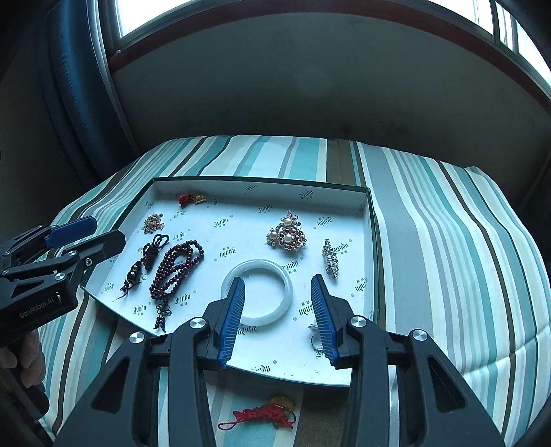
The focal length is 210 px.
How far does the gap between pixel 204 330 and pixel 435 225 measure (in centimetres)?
29.6

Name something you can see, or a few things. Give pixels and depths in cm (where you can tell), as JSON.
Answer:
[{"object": "pearl brooch", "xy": [287, 236], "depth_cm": 22.0}, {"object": "rhinestone clip", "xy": [330, 258], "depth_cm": 20.6}, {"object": "red cord charm", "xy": [269, 413]}, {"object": "white bangle", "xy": [261, 266]}]

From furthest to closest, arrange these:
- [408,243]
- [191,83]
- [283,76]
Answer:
1. [191,83]
2. [283,76]
3. [408,243]

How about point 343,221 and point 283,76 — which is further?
point 283,76

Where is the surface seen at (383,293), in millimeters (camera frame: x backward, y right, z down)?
(-185, 106, 63)

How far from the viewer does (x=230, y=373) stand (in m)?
0.150

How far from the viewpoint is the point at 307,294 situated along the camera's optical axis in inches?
7.64

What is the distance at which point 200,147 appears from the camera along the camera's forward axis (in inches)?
17.97

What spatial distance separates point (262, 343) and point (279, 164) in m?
0.272

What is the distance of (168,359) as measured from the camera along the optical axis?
0.062 metres

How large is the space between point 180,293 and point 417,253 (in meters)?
0.272

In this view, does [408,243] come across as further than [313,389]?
Yes

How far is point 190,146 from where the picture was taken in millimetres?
469

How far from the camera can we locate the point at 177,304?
0.195 meters

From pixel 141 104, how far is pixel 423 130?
1071mm

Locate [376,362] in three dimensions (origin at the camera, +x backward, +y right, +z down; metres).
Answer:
(-0.052, 0.032, 0.043)

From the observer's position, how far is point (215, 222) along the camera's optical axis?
265mm

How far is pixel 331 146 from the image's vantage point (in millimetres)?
396
